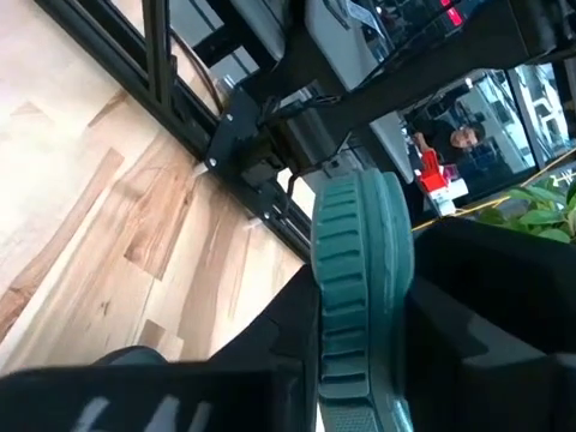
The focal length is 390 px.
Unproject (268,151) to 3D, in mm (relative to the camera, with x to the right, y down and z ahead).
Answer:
(-23, -80, 494)

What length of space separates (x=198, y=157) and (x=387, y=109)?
0.237 m

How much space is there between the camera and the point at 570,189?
0.373 metres

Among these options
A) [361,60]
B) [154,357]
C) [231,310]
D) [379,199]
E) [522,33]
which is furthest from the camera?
[361,60]

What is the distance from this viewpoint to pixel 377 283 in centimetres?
8.9

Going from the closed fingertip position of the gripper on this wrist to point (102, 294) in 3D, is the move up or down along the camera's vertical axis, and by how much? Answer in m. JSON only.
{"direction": "down", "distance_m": 0.045}

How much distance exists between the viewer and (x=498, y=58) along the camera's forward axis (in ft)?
1.172

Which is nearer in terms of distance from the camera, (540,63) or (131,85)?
(540,63)

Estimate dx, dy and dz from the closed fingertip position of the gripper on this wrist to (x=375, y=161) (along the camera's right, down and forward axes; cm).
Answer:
(18.8, -14.9, 80.7)

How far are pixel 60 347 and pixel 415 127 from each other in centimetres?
314.1

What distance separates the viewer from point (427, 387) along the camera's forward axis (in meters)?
0.076

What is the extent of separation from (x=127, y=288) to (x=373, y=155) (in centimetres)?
67.8

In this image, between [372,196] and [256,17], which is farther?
[256,17]

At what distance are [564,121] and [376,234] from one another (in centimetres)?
461.9

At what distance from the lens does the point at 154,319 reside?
14.12 inches

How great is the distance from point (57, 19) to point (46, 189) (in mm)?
192

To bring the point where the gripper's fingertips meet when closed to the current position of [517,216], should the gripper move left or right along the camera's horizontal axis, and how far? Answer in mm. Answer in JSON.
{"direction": "right", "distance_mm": 222}

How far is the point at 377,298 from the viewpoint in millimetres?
88

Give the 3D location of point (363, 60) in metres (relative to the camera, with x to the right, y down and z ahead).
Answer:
(0.195, -0.401, 0.991)

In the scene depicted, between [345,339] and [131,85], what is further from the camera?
[131,85]

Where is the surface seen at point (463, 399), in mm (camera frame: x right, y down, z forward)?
(28, 30, 60)

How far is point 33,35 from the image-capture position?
376mm

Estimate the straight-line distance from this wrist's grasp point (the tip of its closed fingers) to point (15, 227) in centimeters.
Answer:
28.6

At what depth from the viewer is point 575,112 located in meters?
3.530

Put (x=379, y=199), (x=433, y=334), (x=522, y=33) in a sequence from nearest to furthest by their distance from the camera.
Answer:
(x=433, y=334) → (x=379, y=199) → (x=522, y=33)

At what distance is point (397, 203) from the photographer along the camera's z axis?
9.7cm

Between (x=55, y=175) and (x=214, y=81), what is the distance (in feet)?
1.090
